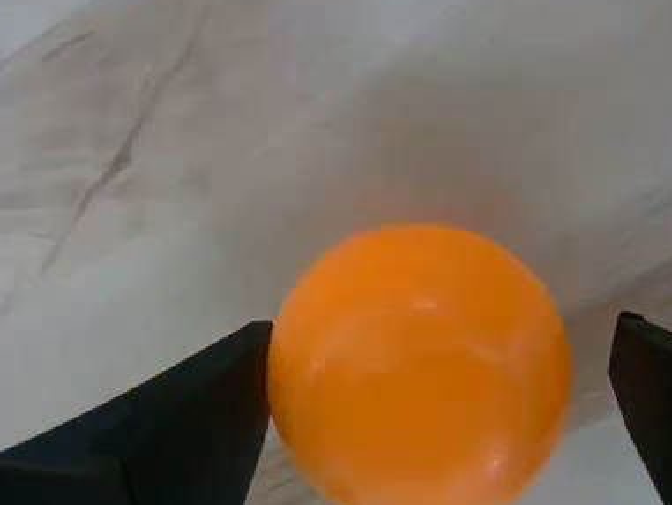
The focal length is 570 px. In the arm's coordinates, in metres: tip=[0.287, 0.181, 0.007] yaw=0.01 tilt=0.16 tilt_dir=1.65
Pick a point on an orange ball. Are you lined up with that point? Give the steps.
Orange ball: pixel (418, 375)
Spot straight below the gripper: (439, 343)
Error right in the picture ≈ -0.005 m
Error up in the picture ≈ 0.003 m
Picture right, in the arm's axes = (cos(yaw), sin(yaw)) = (cos(0.01), sin(0.01)) = (1.000, 0.010)
Picture up, in the arm's axes = (-sin(yaw), cos(yaw)) = (-0.010, 1.000)
Move = error right × picture right + error up × picture up = -0.005 × (1.000, 0.010) + 0.003 × (-0.010, 1.000) = (-0.005, 0.003) m
Goal = tip + move = (0.287, 0.181) + (-0.005, 0.003) = (0.282, 0.184) m
Length of the move = √((-0.005)² + 0.003²) = 0.006 m
Lined up (within 0.02 m)? 0.006 < 0.02, so yes
